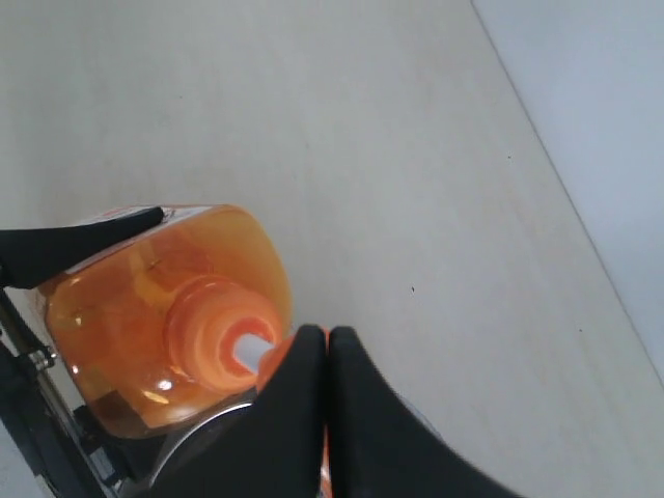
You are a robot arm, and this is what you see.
distant one of the spot at column 121, row 369, the spot at column 116, row 80:
the spot at column 116, row 80
distant one of the spot at column 610, row 285, the spot at column 192, row 242:
the spot at column 610, row 285
distant one of the spot at column 394, row 335, the spot at column 323, row 73:
the spot at column 323, row 73
